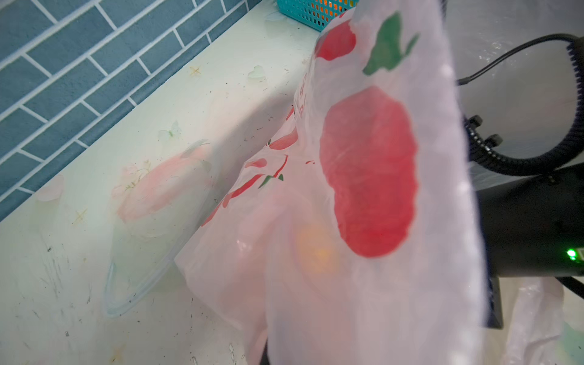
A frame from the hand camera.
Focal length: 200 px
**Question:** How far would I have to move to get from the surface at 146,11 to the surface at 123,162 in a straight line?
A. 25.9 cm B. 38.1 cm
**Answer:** A

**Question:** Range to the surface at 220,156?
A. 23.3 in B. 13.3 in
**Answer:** B

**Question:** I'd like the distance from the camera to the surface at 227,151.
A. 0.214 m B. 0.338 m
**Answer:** B

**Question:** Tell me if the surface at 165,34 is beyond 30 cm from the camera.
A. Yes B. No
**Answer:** A

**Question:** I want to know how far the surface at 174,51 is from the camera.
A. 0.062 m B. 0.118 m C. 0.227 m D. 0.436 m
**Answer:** D

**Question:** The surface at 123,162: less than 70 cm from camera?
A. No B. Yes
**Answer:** B

